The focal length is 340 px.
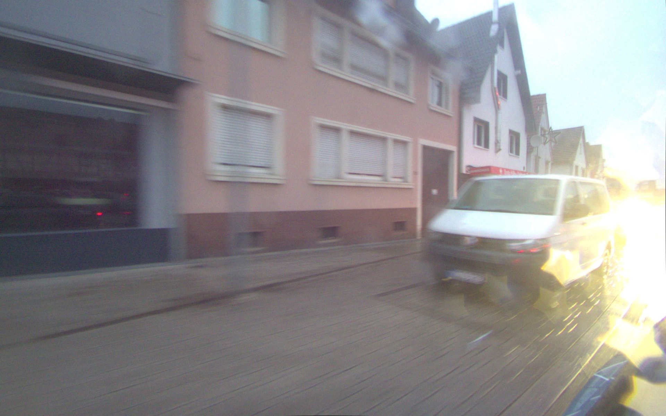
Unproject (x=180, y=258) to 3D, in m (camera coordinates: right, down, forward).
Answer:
(-2.91, 1.02, 6.75)

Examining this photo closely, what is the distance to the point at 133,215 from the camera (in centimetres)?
634

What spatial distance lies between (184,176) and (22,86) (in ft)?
8.94

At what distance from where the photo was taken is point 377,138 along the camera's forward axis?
11.4 m

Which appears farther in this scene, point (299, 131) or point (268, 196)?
point (299, 131)

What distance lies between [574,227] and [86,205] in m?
7.84

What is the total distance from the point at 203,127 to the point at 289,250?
3.42m

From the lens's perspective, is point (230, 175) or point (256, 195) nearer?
point (230, 175)

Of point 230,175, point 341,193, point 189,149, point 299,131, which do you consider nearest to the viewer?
point 189,149

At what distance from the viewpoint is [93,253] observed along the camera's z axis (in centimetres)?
588

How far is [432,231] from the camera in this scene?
5.73m

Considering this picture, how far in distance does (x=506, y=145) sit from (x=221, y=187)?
52.8 feet

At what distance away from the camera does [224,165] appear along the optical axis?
7.79 metres

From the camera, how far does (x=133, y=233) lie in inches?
249

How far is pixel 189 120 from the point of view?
7.00 meters

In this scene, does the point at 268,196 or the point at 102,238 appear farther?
the point at 268,196

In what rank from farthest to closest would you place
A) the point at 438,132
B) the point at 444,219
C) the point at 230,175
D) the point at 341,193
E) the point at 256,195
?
the point at 438,132 → the point at 341,193 → the point at 256,195 → the point at 230,175 → the point at 444,219

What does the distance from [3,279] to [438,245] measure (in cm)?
642

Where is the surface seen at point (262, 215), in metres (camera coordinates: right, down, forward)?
(-1.58, 0.27, 8.23)

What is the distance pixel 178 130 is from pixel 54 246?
9.18 ft

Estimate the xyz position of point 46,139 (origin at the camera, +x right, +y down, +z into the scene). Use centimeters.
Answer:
(-759, -168, 926)

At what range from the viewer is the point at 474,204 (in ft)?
17.9

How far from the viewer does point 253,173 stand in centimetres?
795
